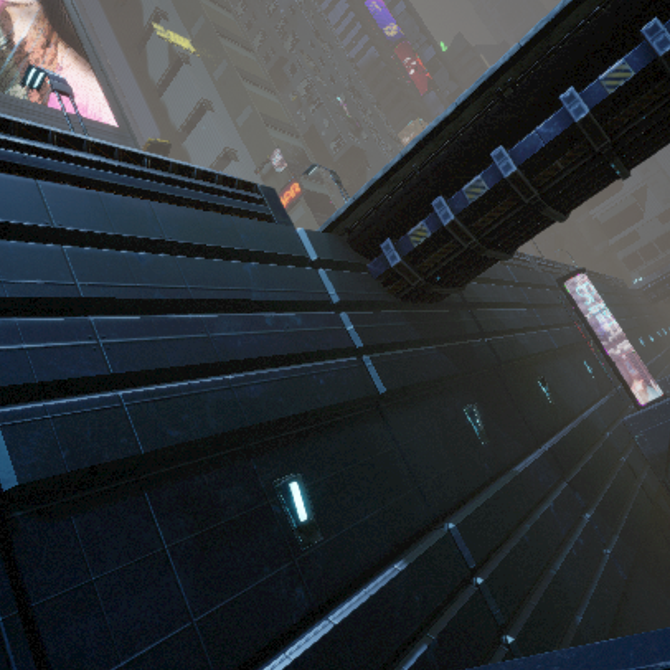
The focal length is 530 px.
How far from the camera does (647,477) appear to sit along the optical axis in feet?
60.2

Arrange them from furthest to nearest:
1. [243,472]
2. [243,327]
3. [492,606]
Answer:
1. [492,606]
2. [243,327]
3. [243,472]

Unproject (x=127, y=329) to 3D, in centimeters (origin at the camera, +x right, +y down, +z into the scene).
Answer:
(-235, -5, 605)

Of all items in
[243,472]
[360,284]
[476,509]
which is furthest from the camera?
[360,284]

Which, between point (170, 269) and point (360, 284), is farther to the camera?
point (360, 284)

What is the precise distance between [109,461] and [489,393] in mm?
9861

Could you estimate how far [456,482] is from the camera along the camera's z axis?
9667 mm

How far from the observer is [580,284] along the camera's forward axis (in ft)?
94.7

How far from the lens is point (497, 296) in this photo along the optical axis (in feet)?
55.3

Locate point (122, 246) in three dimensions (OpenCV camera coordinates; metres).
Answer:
(-2.71, -1.11, 6.85)

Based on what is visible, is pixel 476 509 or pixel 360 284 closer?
pixel 476 509

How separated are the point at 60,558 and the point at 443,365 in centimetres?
843

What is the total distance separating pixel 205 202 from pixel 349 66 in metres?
72.3

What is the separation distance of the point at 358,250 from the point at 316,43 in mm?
67218

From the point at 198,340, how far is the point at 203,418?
1.10 metres

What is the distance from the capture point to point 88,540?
4746mm

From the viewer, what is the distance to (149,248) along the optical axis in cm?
714

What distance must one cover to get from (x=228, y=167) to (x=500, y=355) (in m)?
41.6

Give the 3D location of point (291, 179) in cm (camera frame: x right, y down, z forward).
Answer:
(-396, -1415, 4907)

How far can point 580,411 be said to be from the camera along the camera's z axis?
18205 mm

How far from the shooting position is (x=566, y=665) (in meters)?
4.43

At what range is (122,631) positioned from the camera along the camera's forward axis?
4.54m
